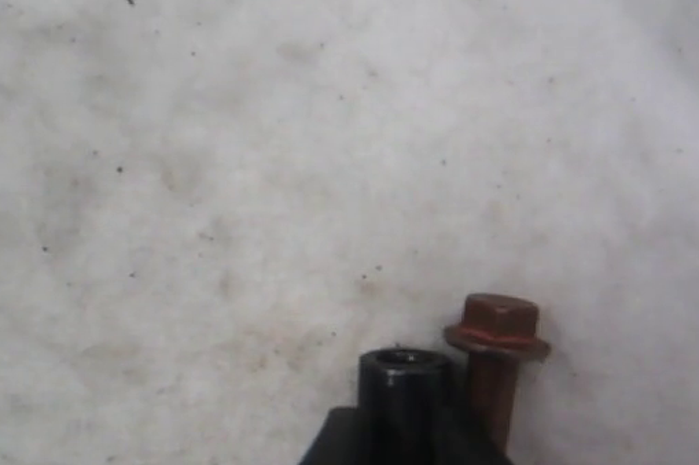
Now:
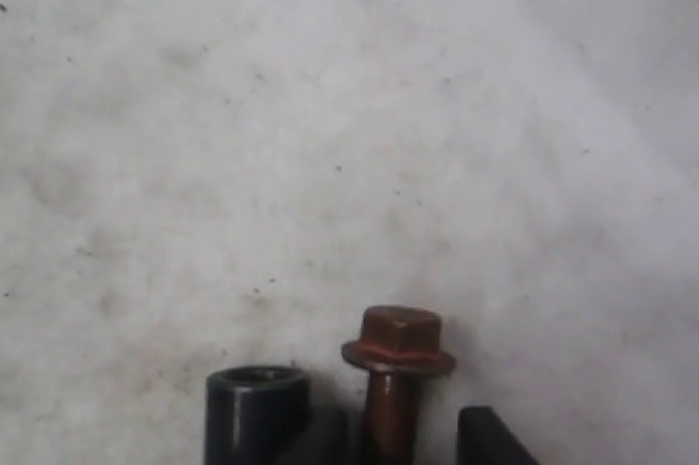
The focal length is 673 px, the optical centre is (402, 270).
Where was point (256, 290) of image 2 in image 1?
[363, 276]
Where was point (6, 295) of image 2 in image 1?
[131, 275]
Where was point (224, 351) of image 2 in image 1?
[333, 333]
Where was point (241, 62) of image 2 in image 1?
[354, 59]
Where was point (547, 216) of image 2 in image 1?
[640, 211]
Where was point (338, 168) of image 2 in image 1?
[443, 162]
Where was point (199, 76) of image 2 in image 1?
[315, 72]
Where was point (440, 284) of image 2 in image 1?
[537, 274]
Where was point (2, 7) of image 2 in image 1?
[130, 1]
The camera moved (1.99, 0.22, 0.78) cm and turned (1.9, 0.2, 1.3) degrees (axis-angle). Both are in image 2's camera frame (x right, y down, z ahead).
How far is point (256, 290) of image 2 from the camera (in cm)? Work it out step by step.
In image 1: (363, 276)
Lens distortion: small
With the camera's turn undone = (363, 276) rotated by (-1.9, -0.2, -1.3) degrees = (361, 299)
Parallax in x = 361 - 256 = 105 px
Pixels from centre = 361 - 402 = -41 px
Depth = (focal length * move right - pixels from centre * move ahead) / parallax = (673 * 1.99 - (-41) * 0.78) / 105 = (1339.27 - (-31.98)) / 105 = 1371.25 / 105 = 13.1 cm
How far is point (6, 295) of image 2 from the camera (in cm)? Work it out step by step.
In image 1: (131, 275)
Lens distortion: small
With the camera's turn undone = (131, 275) rotated by (-1.9, -0.2, -1.3) degrees = (128, 304)
Parallax in x = 128 - 6 = 122 px
Pixels from centre = 128 - 402 = -274 px
Depth = (focal length * move right - pixels from centre * move ahead) / parallax = (673 * 1.99 - (-274) * 0.78) / 122 = (1339.27 - (-213.72)) / 122 = 1552.99 / 122 = 12.7 cm
